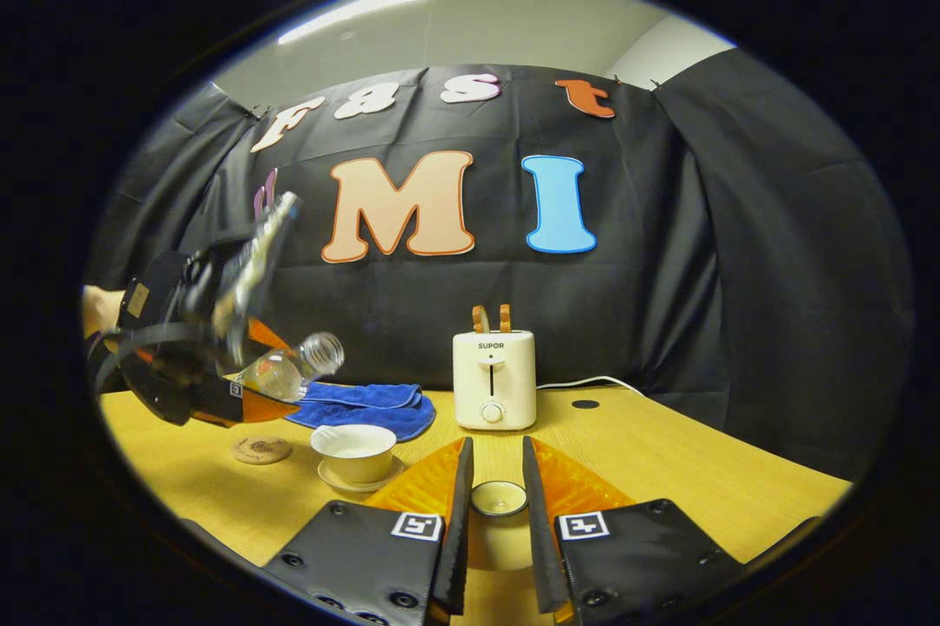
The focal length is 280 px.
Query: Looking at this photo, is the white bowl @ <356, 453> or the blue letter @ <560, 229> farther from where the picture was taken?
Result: the blue letter
